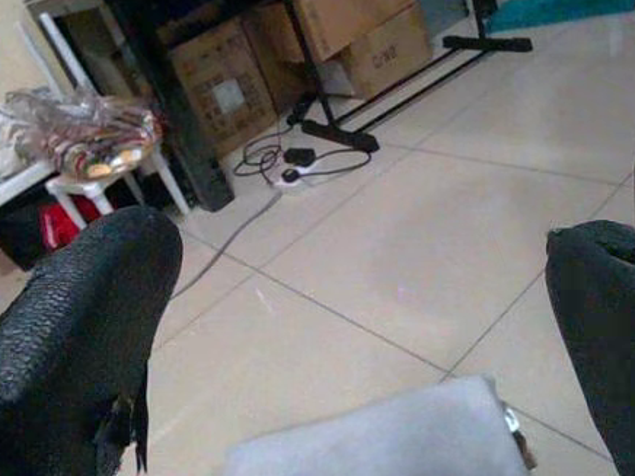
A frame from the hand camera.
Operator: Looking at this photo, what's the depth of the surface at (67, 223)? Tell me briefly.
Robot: It's roughly 166 cm from the lens.
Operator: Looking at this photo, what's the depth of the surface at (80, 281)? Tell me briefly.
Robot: It's roughly 7 cm from the lens.
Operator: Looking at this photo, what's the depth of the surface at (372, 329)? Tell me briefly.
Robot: It's roughly 108 cm from the lens.
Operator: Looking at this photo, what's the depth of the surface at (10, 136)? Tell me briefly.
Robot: It's roughly 166 cm from the lens.
